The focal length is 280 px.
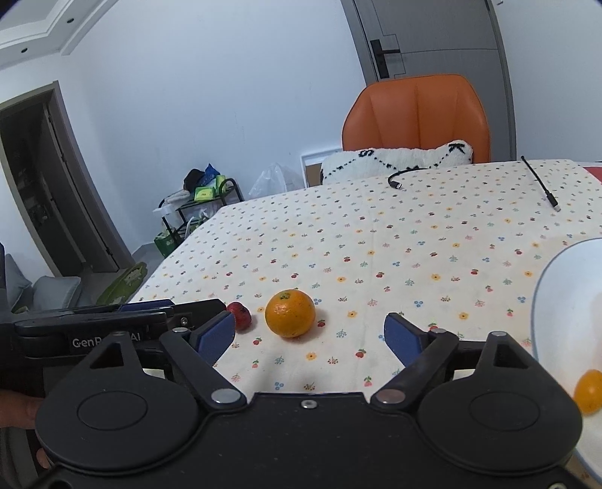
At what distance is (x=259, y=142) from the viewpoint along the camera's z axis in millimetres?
1717

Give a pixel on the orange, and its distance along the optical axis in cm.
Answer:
(289,313), 20.7 cm

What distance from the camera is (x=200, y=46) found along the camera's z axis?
1.383 meters

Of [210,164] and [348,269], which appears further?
[210,164]

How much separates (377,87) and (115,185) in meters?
2.464

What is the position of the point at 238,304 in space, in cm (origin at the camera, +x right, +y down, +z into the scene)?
(-6.4, 5.1, 24.2)

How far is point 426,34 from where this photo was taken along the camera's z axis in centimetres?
111.5

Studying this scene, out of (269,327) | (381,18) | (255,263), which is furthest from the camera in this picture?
(381,18)

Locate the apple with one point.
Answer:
(240, 315)

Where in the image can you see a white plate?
(553, 301)

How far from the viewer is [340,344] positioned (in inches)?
7.95

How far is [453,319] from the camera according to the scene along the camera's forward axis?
0.613 feet

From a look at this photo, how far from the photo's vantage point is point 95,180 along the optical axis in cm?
211.8

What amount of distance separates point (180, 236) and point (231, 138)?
2.746 feet

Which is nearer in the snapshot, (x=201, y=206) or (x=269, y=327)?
(x=269, y=327)

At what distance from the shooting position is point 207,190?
1.751 m

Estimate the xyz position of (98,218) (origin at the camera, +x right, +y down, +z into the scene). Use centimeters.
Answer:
(-207.4, -28.9, 216.9)

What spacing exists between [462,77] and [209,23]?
1581mm

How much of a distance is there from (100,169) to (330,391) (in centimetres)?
291.9

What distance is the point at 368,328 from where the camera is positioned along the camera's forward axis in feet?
0.681
